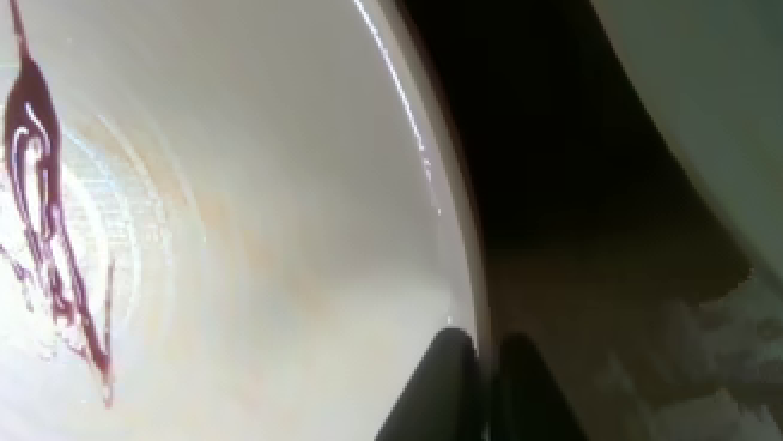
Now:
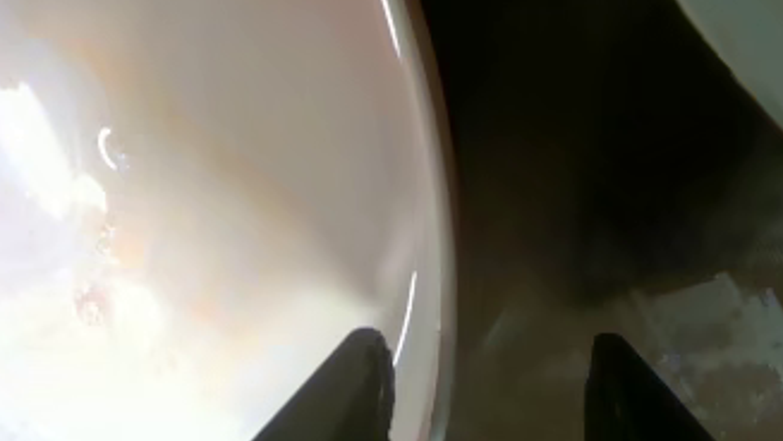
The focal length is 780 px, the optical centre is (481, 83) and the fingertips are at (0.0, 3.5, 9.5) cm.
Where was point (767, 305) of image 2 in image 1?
[762, 420]
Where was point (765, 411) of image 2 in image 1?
out of view
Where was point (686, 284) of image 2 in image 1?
[687, 397]
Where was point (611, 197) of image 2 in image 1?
[621, 315]
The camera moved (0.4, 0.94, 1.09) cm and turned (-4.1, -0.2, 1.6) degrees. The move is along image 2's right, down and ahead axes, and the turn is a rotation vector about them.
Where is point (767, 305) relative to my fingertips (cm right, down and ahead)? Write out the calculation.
Match in image 1: (762, 420)
Lens distortion: small
Corrected for the turn = (762, 420) rotated by (4.1, 0.2, -1.6) degrees = (766, 348)
Parallax in y = 348 - 305 = 43 px
Pixels from centre = 348 - 83 = 265 px
Depth = (focal length * move down - pixels from centre * move ahead) / parallax = (780 * 0.94 - 265 * 1.09) / 43 = (733.2 - 288.85) / 43 = 444.35 / 43 = 10.3 cm
Right of the camera = (x - centre x) * depth / focal length = (767 - 481) * 10.3 / 780 = 3.8 cm
Down from the camera = (y - centre y) * depth / focal length = (305 - 83) * 10.3 / 780 = 2.9 cm
Offset = (right, down, depth) - fingertips = (3.8, 2.9, 10.3) - (0.0, 3.5, 9.5) = (3.8, -0.6, 0.8) cm
Between the fingers? maybe
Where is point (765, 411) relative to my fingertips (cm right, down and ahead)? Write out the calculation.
Match in image 1: out of view, so can't triangulate
Estimated depth ~ 10.3 cm
Right of the camera = (x - centre x) * depth / focal length = (765 - 481) * 10.3 / 780 = 3.8 cm
Down from the camera = (y - centre y) * depth / focal length = (411 - 83) * 10.3 / 780 = 4.3 cm
Offset = (right, down, depth) - fingertips = (3.8, 4.3, 10.3) - (0.0, 3.5, 9.5) = (3.8, 0.8, 0.8) cm
Between the fingers? maybe
